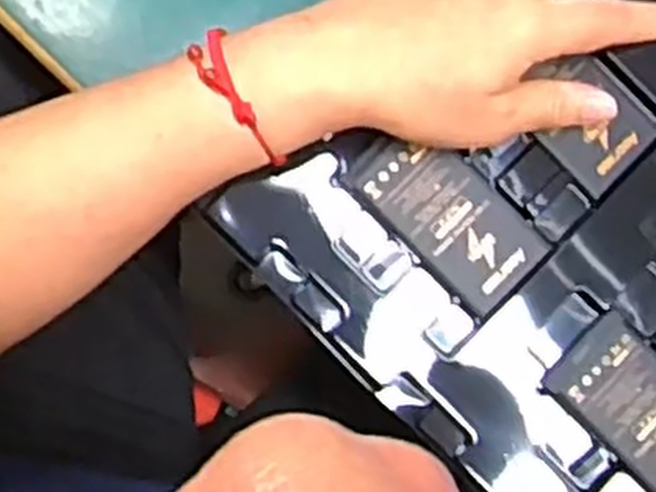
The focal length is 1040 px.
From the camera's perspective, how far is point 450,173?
440mm

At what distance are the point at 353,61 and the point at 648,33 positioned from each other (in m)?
0.130

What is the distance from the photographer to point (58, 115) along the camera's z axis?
0.407 meters

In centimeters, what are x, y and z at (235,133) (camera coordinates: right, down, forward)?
(-3.5, -4.3, 40.0)

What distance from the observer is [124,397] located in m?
0.626

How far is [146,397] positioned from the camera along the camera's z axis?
0.639 metres

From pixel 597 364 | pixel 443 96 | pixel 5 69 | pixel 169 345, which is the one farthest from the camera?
pixel 169 345

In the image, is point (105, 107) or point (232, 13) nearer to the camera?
point (105, 107)

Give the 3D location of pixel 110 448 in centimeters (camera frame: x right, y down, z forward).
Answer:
(-12.9, 12.1, 62.4)

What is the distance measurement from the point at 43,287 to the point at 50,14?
12.9cm

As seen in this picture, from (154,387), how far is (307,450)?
0.541 metres

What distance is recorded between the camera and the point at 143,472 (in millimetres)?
638

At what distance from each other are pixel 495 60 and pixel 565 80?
59 millimetres

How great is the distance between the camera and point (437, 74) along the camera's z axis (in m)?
0.396

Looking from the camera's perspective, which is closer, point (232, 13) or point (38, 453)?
point (232, 13)

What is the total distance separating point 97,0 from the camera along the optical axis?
0.475 meters

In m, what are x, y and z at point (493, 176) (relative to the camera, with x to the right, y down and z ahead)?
(0.071, -0.030, 0.444)

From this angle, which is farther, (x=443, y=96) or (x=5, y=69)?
(x=5, y=69)

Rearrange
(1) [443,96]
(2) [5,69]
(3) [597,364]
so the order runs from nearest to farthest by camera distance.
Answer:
(1) [443,96] → (3) [597,364] → (2) [5,69]

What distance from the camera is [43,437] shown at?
590 millimetres

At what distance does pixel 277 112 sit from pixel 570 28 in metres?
0.122

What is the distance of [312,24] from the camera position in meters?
0.400
